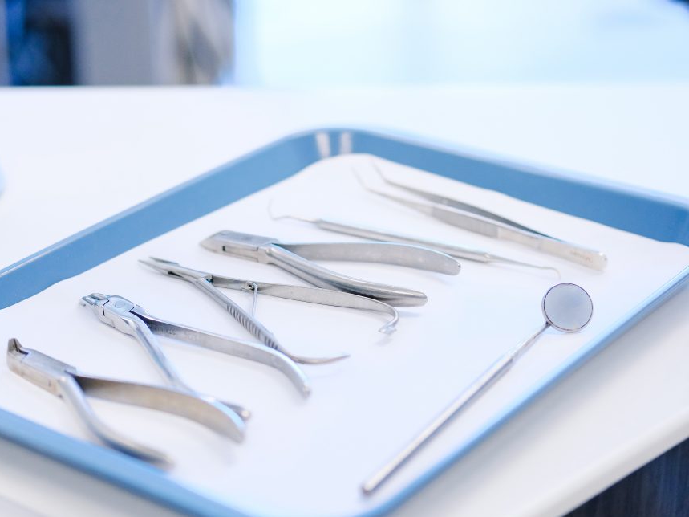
Roughly how far is the dental mirror head at (567, 307) from the dental mirror at (555, 313) in the actual scene, in centimetres? Leave out the unit.
Answer: 0.6
Give me the depth of the dental mirror at (555, 313). (Unit: centimetres) Leave out the unit.
Answer: 60.2
How broad is the dental mirror head, in centimetres? Leave out the unit.
Answer: 2.2
